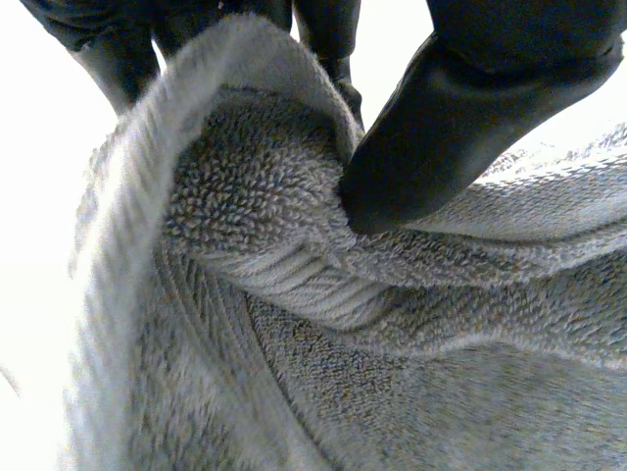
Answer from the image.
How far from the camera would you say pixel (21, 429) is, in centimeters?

52.1 centimeters

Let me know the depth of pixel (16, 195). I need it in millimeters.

573 millimeters

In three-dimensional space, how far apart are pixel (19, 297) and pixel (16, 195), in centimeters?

15.3 centimeters

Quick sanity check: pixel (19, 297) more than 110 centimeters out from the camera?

no

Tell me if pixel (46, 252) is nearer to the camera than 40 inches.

yes

